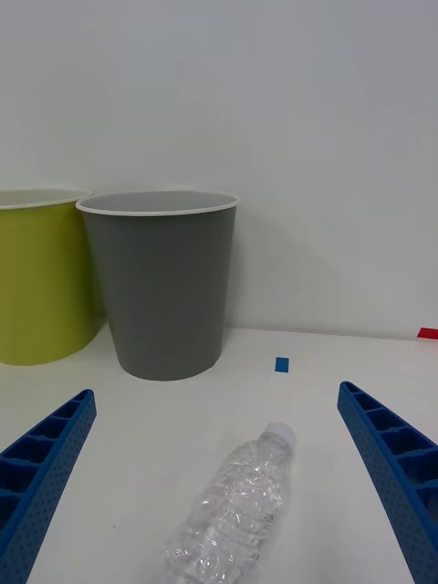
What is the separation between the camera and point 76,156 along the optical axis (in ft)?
1.867

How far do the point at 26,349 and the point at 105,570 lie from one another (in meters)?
0.333

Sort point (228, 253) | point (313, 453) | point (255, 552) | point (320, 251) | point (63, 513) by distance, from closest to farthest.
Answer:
point (255, 552) < point (63, 513) < point (313, 453) < point (228, 253) < point (320, 251)

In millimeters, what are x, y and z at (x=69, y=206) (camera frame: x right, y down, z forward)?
(-190, -115, 468)

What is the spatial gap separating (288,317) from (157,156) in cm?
33.7

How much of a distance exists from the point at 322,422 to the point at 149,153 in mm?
451

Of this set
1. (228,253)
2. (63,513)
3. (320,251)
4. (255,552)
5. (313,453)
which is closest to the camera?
(255,552)

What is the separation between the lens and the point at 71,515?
1.014ft

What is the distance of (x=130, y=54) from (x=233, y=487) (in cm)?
55.5

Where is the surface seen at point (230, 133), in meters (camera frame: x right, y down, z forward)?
(0.022, -0.235, 0.522)

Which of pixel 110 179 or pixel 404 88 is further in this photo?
pixel 110 179

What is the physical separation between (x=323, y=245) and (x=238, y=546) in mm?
432

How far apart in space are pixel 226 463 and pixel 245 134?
435 millimetres

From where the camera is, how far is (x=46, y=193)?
58.5 centimetres

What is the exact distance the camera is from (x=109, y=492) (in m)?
0.330

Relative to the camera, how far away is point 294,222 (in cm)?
55.7

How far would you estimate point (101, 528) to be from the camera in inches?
11.74

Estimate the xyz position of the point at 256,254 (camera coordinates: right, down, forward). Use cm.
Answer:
(6.8, -6.6, 58.5)

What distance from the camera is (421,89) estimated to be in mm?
467

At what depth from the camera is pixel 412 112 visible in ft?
1.566

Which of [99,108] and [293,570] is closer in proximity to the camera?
[293,570]

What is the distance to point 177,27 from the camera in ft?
1.577
